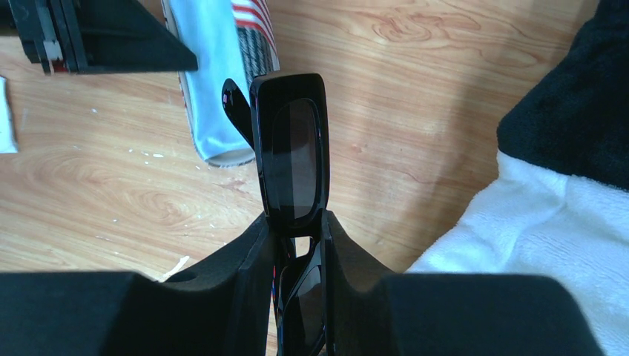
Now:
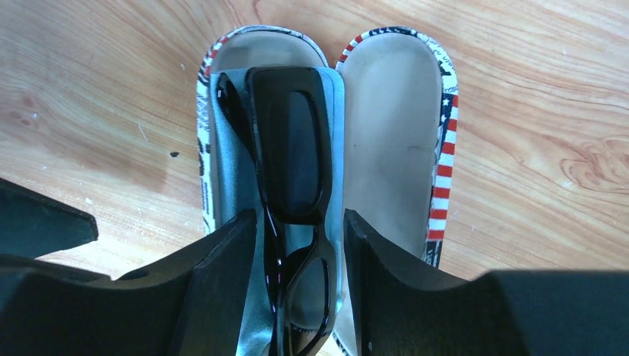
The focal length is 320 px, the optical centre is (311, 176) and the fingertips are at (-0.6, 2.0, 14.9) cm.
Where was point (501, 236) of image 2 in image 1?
[351, 85]
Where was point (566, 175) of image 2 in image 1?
[378, 35]
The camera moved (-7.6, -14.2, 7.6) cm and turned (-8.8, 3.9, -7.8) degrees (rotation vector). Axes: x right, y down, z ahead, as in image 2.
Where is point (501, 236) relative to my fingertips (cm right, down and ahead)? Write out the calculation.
In image 1: (351, 85)
Lens distortion: small
Without the rotation = (351, 85) rotated by (8.8, -3.9, 7.8) degrees = (347, 35)
Disparity in y = 35 − 236 = -201 px
Pixels from centre = 35 − 176 = -141 px
Depth = (focal length × move down − pixels from centre × move ahead) ÷ disparity = (320 × (-14.2) − (-141) × 7.6) ÷ (-201) = (-4544 − (-1071.6)) ÷ (-201) = -3472.4 ÷ (-201) = 17.3 cm
Right of the camera = (x − centre x) × depth ÷ focal length = (501 − 311) × 17.3 ÷ 320 = 10.3 cm
Down from the camera = (y − centre y) × depth ÷ focal length = (236 − 176) × 17.3 ÷ 320 = 3.2 cm
Offset = (right, down, depth) − fingertips = (10.3, 3.2, 17.3) − (-0.6, 2.0, 14.9) = (10.9, 1.2, 2.4) cm
Is that point where the fingertips would close? no
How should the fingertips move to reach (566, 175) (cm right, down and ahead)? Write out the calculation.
In image 1: (378, 35)
Lens distortion: small
Without the rotation = (378, 35) rotated by (8.8, -3.9, 7.8) degrees = (383, -16)
Disparity in y = -16 − 175 = -191 px
Pixels from centre = -16 − 176 = -192 px
Depth = (focal length × move down − pixels from centre × move ahead) ÷ disparity = (320 × (-14.2) − (-192) × 7.6) ÷ (-191) = (-4544 − (-1459.2)) ÷ (-191) = -3084.8 ÷ (-191) = 16.2 cm
Right of the camera ≈ 13.1 cm
Down from the camera ≈ 0.0 cm
Offset = (right, down, depth) − fingertips = (13.1, 0.0, 16.2) − (-0.6, 2.0, 14.9) = (13.7, -2.0, 1.3) cm
Is that point where the fingertips would close? no
